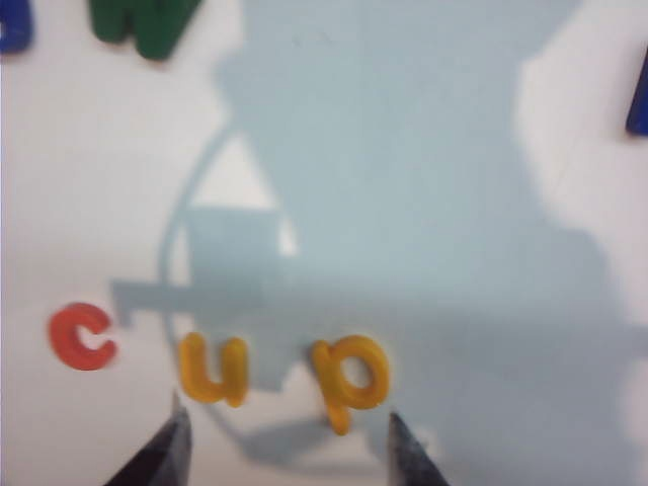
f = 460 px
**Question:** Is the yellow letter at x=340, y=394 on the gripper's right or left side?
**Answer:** right

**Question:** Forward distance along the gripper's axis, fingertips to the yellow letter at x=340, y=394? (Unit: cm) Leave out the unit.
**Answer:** 3.9

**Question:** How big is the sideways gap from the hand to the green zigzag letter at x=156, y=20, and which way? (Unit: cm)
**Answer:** 3.8 to the left

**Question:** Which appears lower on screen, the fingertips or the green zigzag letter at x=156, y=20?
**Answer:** The fingertips

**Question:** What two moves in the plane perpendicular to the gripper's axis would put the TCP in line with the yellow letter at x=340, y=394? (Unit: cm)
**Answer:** 1.2 to the right and 3.8 down

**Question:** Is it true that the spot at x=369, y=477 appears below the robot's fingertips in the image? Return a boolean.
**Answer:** True

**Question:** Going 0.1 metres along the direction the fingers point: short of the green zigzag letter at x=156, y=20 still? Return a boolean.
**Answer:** False

